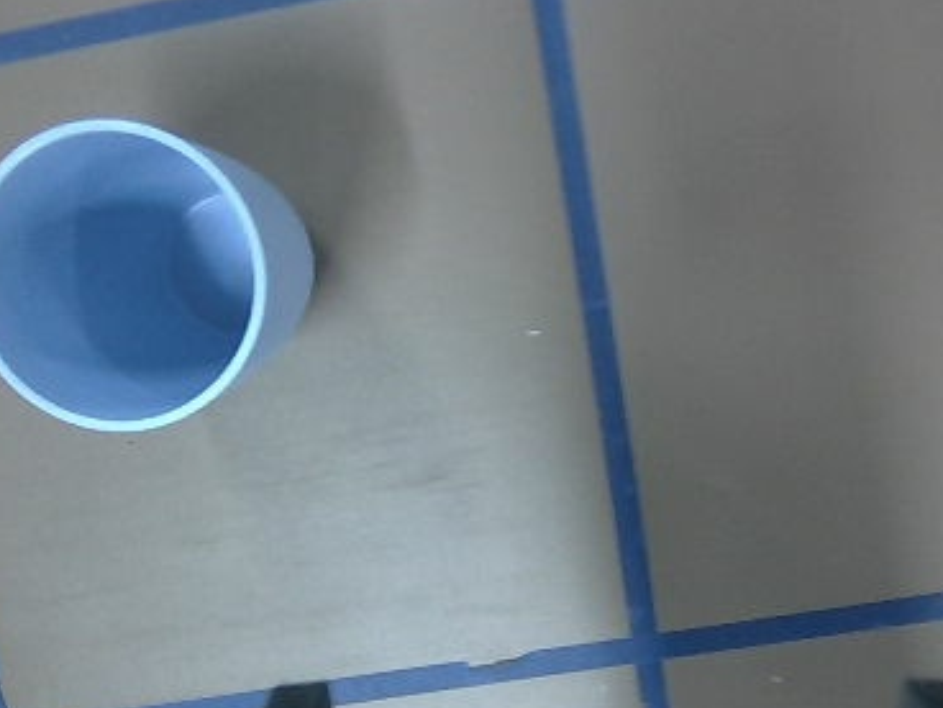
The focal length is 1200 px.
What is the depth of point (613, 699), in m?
0.427
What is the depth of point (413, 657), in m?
0.429
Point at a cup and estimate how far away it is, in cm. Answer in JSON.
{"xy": [137, 265], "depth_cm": 39.6}
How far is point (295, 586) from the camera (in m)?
0.427
